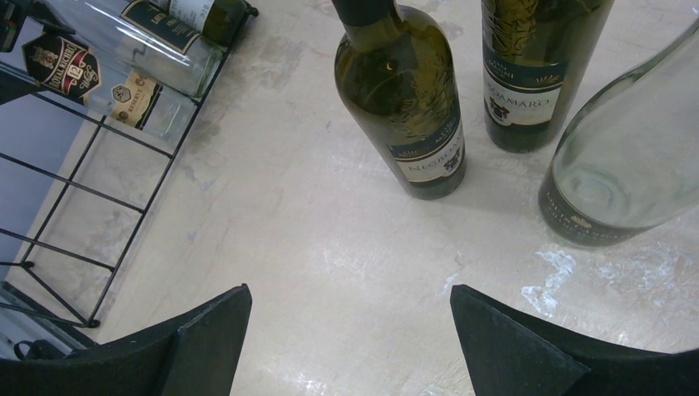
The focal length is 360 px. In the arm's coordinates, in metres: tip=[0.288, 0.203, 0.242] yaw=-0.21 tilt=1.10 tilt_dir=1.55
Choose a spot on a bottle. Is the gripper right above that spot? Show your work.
Bottle: at (394, 62)
Where the gripper would land: (432, 310)
Offset right in the picture: about 0.022 m (measured parallel to the ground, though from here the point appears left of the landing spot)
Offset up in the picture: about 0.119 m
Picture right, in the arm's axes = (cos(yaw), sin(yaw)) = (cos(-0.21), sin(-0.21)) = (0.978, -0.208)
Picture up, in the arm's axes = (-sin(yaw), cos(yaw)) = (0.208, 0.978)
Move = offset right * picture right + offset up * picture up = 0.022 * (0.978, -0.208) + 0.119 * (0.208, 0.978) = (0.046, 0.112) m
Target = tip + move = (0.288, 0.203) + (0.046, 0.112) = (0.334, 0.315) m
Length of the move = sqrt(0.046^2 + 0.112^2) = 0.121 m
Lined up (within 0.02 m)? 0.121 >= 0.02, so no
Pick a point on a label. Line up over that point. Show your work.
Label: at (137, 94)
Where the gripper would land: (432, 310)
Offset right in the picture: about -0.335 m
Offset up in the picture: about 0.267 m
Picture right, in the arm's axes = (cos(yaw), sin(yaw)) = (cos(-0.21), sin(-0.21)) = (0.978, -0.208)
Picture up, in the arm's axes = (-sin(yaw), cos(yaw)) = (0.208, 0.978)
Move = offset right * picture right + offset up * picture up = -0.335 * (0.978, -0.208) + 0.267 * (0.208, 0.978) = (-0.272, 0.331) m
Target = tip + move = (0.288, 0.203) + (-0.272, 0.331) = (0.016, 0.534) m
Length of the move = sqrt((-0.272)^2 + 0.331^2) = 0.428 m
Lined up to begin with (within 0.02 m)? 0.428 >= 0.02, so no
